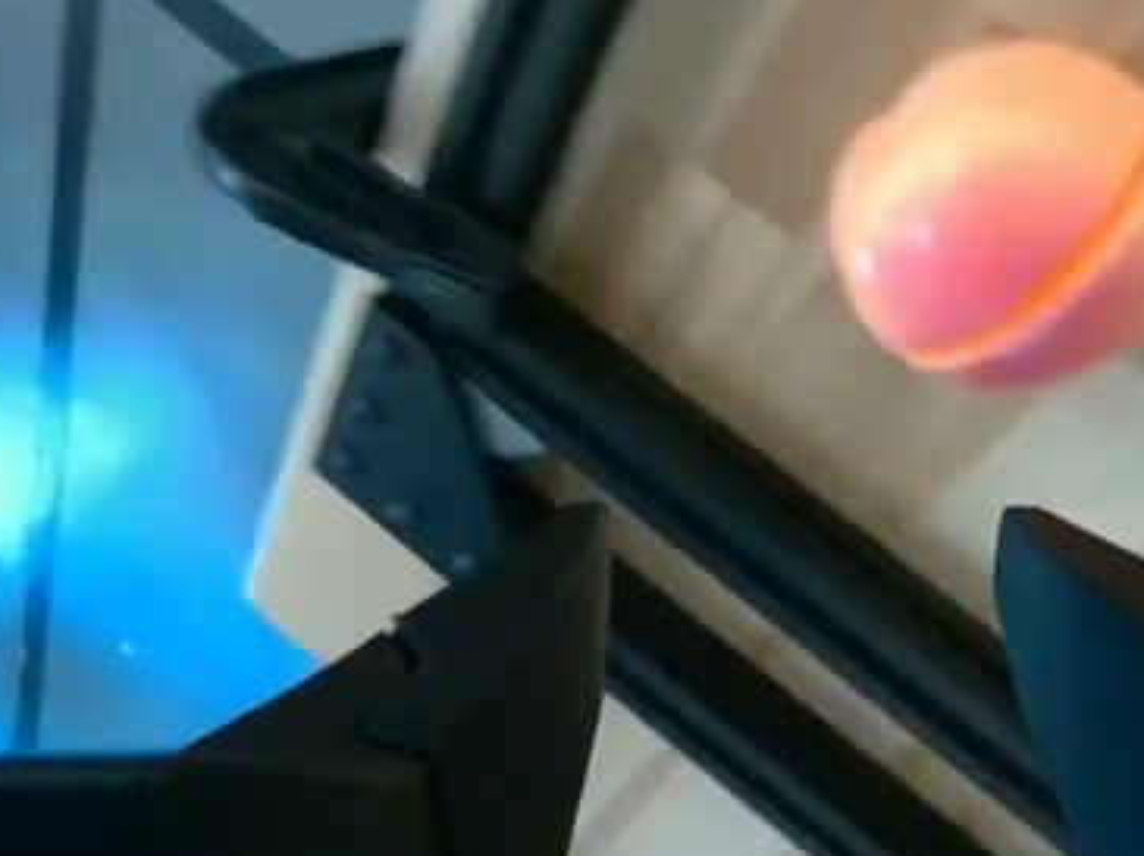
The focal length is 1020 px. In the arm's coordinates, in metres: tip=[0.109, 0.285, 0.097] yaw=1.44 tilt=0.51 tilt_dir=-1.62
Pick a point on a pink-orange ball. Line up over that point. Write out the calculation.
Pink-orange ball: pixel (1020, 211)
Going straight down, the gripper lands at: (986, 344)
Error right in the picture: about 0.003 m
Error up in the picture: about 0.022 m
Picture right, in the arm's axes = (cos(yaw), sin(yaw)) = (cos(1.44), sin(1.44)) = (0.130, 0.991)
Picture up, in the arm's axes = (-sin(yaw), cos(yaw)) = (-0.991, 0.130)
Move = error right * picture right + error up * picture up = 0.003 * (0.130, 0.991) + 0.022 * (-0.991, 0.130) = (-0.021, 0.006) m
Target = tip + move = (0.109, 0.285) + (-0.021, 0.006) = (0.088, 0.291) m
Length of the move = sqrt((-0.021)^2 + 0.006^2) = 0.022 m
Lined up already (within 0.02 m)? 0.022 >= 0.02, so no
